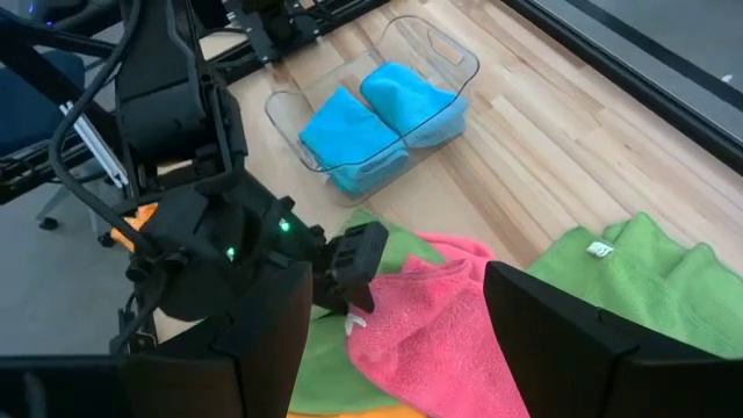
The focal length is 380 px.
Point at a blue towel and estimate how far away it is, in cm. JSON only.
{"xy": [411, 103], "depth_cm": 51.7}
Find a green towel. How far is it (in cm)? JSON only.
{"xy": [333, 390], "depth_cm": 40.4}
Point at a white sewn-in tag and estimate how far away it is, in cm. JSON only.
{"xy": [597, 249], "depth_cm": 41.5}
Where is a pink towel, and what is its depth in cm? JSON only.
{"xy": [424, 350], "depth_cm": 39.0}
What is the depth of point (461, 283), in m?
0.398
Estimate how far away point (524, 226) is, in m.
0.460
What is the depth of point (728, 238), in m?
0.405
